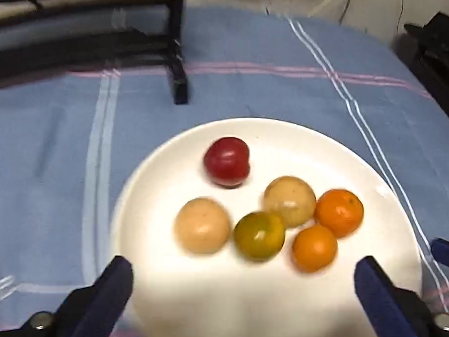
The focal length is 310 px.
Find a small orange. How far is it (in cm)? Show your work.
Pixel: (340, 210)
Edge pixels: (320, 196), (359, 226)
Apparent size = sqrt((359 - 320)^2 + (226 - 196)^2) = 49 px
Actual size ≈ 4.2 cm
Distance from the camera = focal length * actual size / apparent size = 310 * 4.2 / 49 = 26.6 cm
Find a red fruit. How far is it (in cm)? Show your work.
Pixel: (227, 165)
Edge pixels: (225, 137), (227, 187)
Apparent size = sqrt((227 - 225)^2 + (187 - 137)^2) = 50 px
Actual size ≈ 4.2 cm
Distance from the camera = focal length * actual size / apparent size = 310 * 4.2 / 50 = 26.0 cm
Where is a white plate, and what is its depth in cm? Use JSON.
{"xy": [262, 335], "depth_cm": 20.1}
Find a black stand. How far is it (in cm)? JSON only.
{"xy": [119, 48], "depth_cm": 33.2}
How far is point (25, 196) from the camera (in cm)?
22.4
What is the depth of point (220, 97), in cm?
35.8
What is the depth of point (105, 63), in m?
0.371
